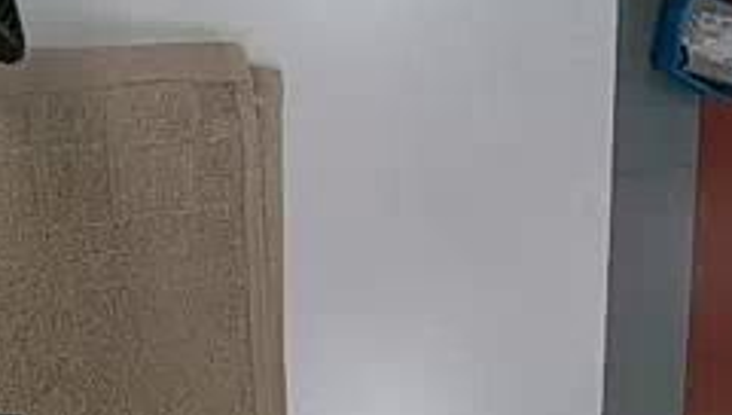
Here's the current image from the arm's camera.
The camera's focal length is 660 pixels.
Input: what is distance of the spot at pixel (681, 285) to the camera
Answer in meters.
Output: 2.009
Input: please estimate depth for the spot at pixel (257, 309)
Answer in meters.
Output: 0.301
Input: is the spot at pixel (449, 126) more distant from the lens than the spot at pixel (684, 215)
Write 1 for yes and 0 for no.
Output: 0
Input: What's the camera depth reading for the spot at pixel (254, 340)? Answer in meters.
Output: 0.301
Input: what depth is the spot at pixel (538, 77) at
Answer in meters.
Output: 0.395
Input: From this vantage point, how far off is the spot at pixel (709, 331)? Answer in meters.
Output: 2.125
